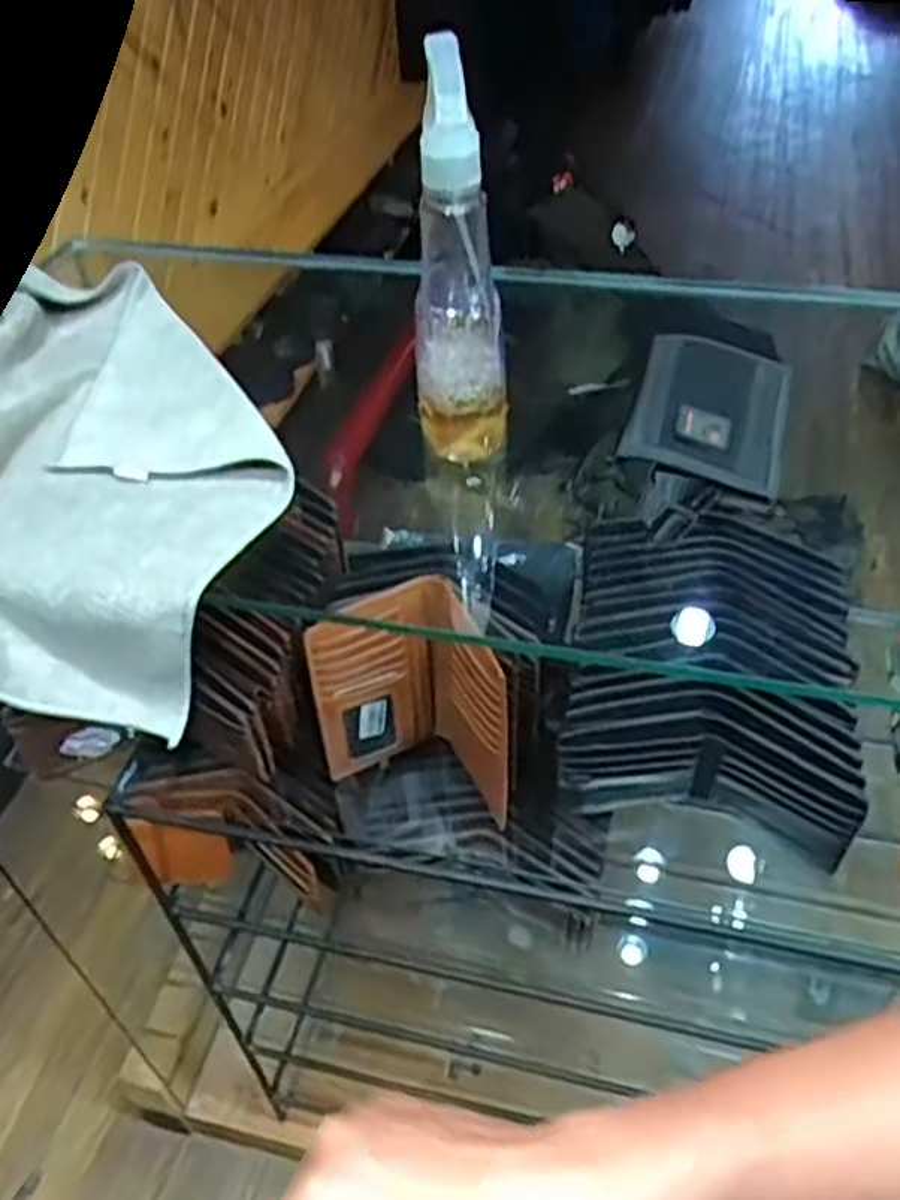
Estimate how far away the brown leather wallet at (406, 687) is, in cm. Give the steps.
Edge pixels: (305, 630), (505, 826)
Real size ≈ 20.7 cm
Apparent size = √((505 − 305)² + (826 − 630)²) = 280 px
Focal length ≈ 940 px
Depth = focal length × real size ÷ apparent size = 940 × 20.7 ÷ 280 = 69.5 cm
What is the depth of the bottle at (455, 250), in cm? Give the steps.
Edge pixels: (435, 32), (468, 465)
Real size ≈ 24.6 cm
Apparent size = √((468 − 435)² + (465 − 32)²) = 434 px
Depth = focal length × real size ÷ apparent size = 940 × 24.6 ÷ 434 = 53.3 cm
